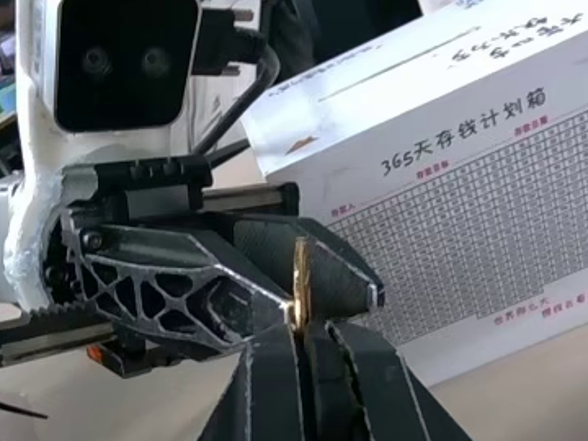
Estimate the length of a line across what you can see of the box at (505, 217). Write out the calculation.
Real size ≈ 18.9 cm
Endpoints: (423, 18), (553, 334)
Size in pixels = sqrt((553 - 423)^2 + (334 - 18)^2) = 342 px
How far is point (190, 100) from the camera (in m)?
0.22
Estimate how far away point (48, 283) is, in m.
0.20
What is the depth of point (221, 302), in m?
0.14
